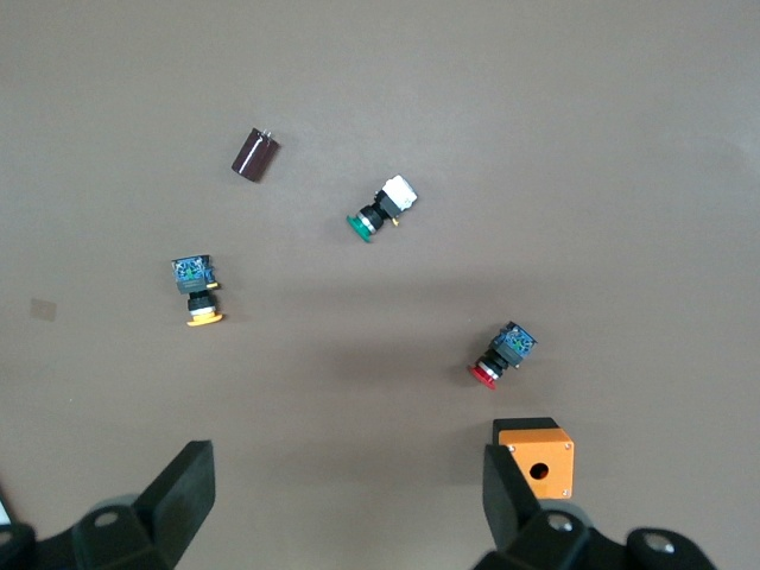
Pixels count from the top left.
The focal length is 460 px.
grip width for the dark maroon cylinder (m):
0.032
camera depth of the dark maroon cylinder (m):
0.495
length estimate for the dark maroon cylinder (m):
0.054
